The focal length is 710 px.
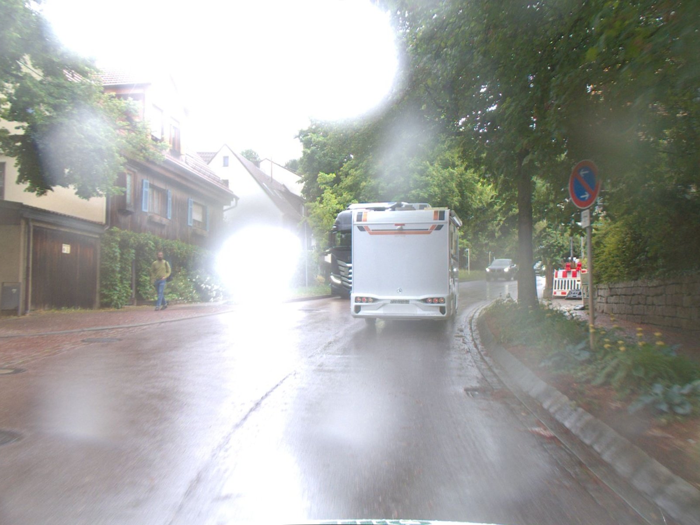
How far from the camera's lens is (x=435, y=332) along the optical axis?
1532cm

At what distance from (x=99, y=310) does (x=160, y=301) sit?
78.0 inches

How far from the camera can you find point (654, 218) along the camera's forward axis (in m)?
11.4

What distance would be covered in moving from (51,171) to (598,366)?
15628 mm

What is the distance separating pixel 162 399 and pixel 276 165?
192 feet

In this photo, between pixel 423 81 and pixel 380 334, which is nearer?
pixel 423 81

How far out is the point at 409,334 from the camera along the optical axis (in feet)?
50.3

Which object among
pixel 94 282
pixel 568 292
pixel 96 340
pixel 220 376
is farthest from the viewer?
pixel 568 292

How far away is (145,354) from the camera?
38.9 ft

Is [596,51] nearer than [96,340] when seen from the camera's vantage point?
Yes

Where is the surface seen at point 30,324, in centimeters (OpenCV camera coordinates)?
(-774, 144, 1699)

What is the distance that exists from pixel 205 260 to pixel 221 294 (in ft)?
10.4

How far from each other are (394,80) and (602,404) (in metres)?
5.23

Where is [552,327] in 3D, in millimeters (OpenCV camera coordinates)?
(3045, 941, 10704)

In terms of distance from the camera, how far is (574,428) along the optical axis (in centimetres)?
669

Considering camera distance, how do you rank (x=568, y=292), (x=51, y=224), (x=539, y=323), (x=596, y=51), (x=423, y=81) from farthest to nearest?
(x=568, y=292) > (x=51, y=224) > (x=539, y=323) > (x=423, y=81) > (x=596, y=51)

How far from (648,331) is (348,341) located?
689 centimetres

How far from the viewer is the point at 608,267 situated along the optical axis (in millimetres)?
19429

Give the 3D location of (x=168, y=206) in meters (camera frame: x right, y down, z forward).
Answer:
(-7.38, -2.16, 28.61)

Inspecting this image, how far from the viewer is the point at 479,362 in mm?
11121

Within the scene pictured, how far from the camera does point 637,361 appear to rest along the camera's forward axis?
24.0ft

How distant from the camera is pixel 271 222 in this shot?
47.6m

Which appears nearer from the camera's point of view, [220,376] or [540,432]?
[540,432]
